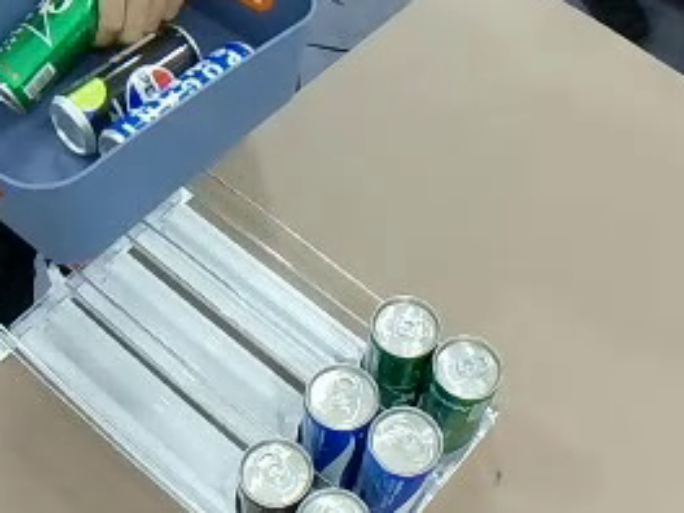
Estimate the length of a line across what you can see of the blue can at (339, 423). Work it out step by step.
True size ≈ 4.5 cm
Endpoints: (304, 413), (366, 432)
Size in pixels = √((366 - 304)² + (432 - 413)²) = 65 px
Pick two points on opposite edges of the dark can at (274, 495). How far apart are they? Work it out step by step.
True size ≈ 4.2 cm
Endpoints: (240, 483), (298, 504)
Size in pixels = √((298 - 240)² + (504 - 483)²) = 62 px
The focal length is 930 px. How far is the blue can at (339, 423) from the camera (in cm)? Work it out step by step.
Depth = focal length × true size / size in pixels = 930 × 4.5 / 65 = 64.4 cm
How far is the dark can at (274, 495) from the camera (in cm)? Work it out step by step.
Depth = focal length × true size / size in pixels = 930 × 4.2 / 62 = 63.0 cm
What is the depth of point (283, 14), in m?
0.711
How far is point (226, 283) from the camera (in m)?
0.837
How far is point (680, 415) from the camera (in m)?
0.832
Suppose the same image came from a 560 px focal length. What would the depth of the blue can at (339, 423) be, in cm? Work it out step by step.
Depth = focal length × true size / size in pixels = 560 × 4.5 / 65 = 38.8 cm
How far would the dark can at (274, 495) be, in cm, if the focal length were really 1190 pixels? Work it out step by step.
Depth = focal length × true size / size in pixels = 1190 × 4.2 / 62 = 80.6 cm
